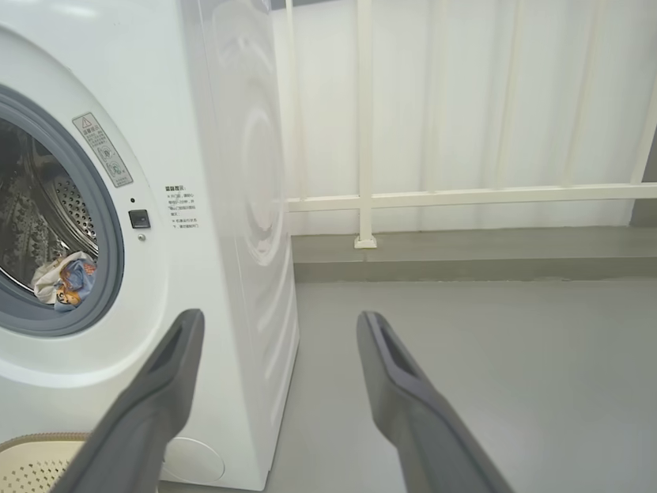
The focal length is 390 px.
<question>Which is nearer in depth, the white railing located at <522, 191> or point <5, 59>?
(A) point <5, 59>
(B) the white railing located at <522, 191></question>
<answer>(A)</answer>
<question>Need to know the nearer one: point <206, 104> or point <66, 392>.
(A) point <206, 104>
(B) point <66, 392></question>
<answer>(A)</answer>
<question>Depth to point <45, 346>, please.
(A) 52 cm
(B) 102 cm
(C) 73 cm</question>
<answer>(A)</answer>
